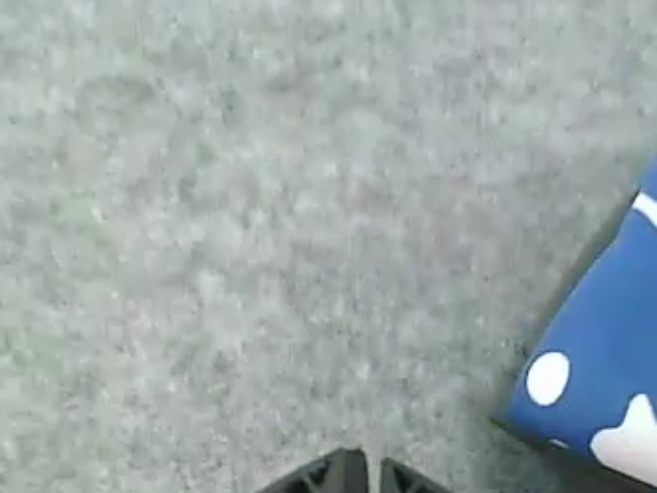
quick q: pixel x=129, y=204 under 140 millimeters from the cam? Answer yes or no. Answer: No
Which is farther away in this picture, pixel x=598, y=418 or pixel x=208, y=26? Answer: In terms of distance to the camera, between pixel x=598, y=418 and pixel x=208, y=26 the larger belongs to pixel x=208, y=26.
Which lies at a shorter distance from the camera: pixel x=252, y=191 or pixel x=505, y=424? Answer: When pixel x=252, y=191 and pixel x=505, y=424 are compared by distance to the camera, the closer is pixel x=505, y=424.
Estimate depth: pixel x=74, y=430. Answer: From the viewpoint of this photo, pixel x=74, y=430 is 235 millimeters away.
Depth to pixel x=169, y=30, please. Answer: In this image, the depth of pixel x=169, y=30 is roughly 300 millimeters.
